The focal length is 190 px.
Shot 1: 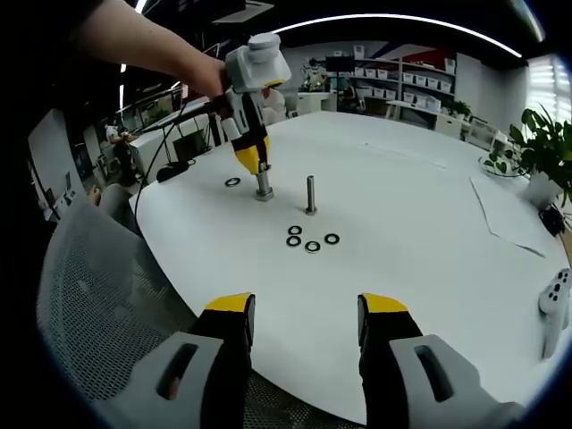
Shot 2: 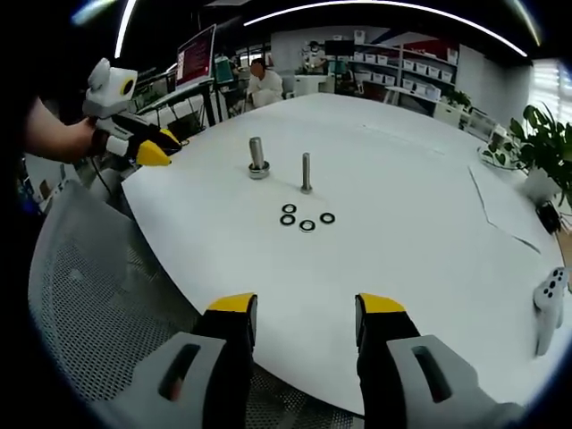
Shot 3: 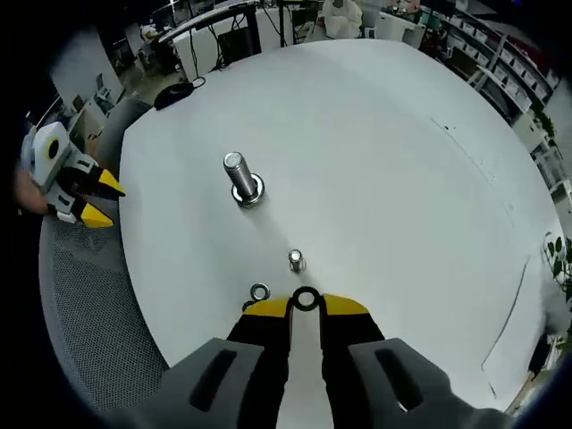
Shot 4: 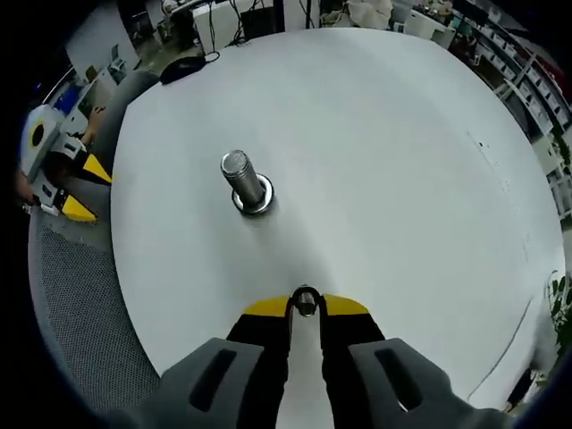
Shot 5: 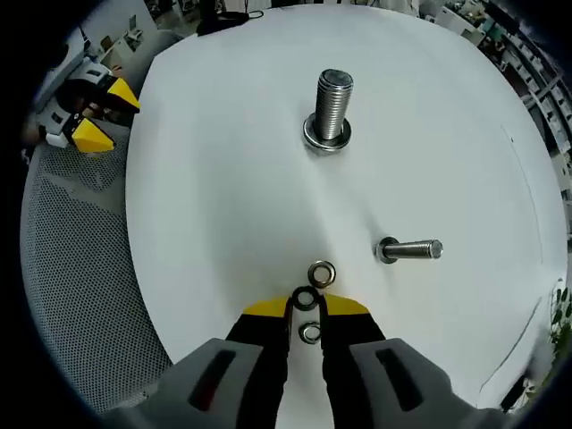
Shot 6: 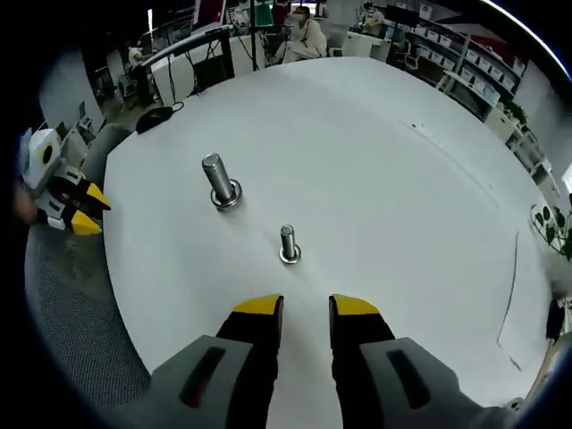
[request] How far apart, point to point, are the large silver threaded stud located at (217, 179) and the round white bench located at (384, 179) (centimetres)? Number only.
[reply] 20.5
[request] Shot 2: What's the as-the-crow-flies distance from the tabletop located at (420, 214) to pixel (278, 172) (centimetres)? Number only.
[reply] 23.8
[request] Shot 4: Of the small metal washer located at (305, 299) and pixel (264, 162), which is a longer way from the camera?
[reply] pixel (264, 162)
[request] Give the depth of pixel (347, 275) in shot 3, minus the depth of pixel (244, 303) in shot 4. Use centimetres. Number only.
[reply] 3.4
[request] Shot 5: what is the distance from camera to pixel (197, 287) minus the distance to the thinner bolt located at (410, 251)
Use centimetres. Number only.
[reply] 3.7
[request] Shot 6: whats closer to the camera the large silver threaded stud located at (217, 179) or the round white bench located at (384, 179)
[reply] large silver threaded stud
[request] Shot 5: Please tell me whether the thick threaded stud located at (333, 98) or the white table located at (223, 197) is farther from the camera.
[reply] white table
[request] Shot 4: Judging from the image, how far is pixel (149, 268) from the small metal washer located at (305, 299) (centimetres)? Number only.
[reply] 16.5
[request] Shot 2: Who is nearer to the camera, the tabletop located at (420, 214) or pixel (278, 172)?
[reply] tabletop located at (420, 214)
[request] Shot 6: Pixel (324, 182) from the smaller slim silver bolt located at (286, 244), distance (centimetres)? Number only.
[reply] 11.4
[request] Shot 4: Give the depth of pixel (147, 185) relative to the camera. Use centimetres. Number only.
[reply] 17.8
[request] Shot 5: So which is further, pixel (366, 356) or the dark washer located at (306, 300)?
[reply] dark washer located at (306, 300)
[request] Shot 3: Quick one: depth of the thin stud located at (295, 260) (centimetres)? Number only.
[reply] 12.7
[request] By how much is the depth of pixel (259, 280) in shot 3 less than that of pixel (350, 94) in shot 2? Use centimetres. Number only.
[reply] 332.6
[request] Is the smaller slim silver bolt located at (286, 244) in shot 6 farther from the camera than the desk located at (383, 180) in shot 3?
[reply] no
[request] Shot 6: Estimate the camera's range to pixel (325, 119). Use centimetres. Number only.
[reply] 30.0
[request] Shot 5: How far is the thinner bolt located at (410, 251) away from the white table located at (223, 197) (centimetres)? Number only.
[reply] 13.3
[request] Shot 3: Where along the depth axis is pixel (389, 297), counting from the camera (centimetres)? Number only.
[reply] 16.4
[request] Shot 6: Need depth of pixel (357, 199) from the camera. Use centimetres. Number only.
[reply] 21.4
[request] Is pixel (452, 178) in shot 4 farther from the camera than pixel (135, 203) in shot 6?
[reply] no
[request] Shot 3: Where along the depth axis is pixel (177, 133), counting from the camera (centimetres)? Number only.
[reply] 26.4
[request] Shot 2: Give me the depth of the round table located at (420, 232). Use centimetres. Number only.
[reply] 20.8
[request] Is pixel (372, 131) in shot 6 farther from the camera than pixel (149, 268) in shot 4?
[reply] yes
